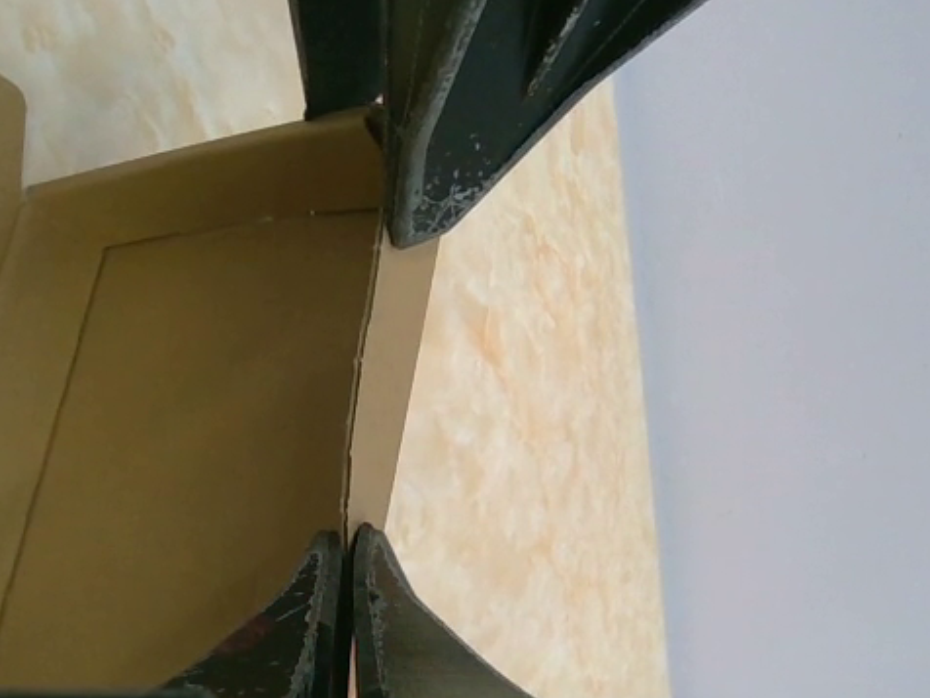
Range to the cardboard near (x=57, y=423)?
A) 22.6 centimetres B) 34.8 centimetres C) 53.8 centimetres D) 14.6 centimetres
A) 22.6 centimetres

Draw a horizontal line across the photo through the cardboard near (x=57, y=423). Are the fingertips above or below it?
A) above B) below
B) below

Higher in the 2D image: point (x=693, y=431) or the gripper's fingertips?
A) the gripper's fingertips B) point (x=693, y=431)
B) point (x=693, y=431)

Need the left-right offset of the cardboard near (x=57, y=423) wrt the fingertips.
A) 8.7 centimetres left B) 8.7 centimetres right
A) 8.7 centimetres left

